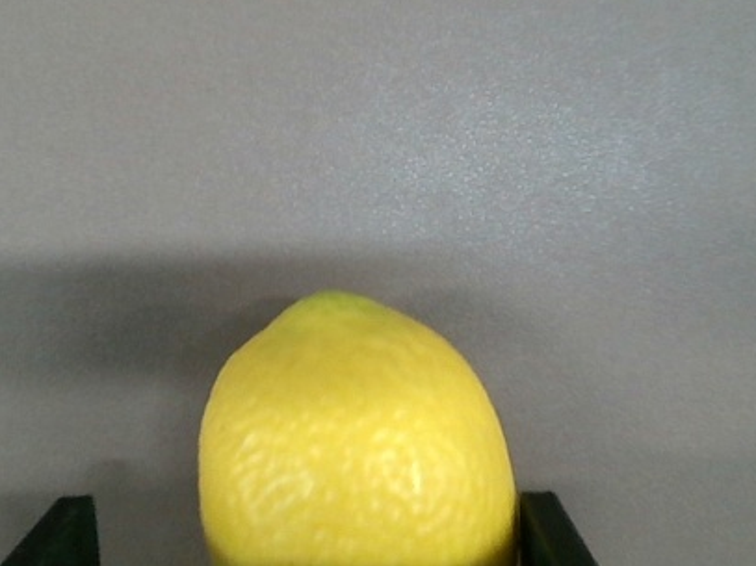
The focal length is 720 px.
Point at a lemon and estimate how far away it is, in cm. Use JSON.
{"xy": [359, 496], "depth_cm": 12.0}
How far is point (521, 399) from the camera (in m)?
0.176
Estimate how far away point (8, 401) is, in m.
0.176
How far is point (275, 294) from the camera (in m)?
0.176
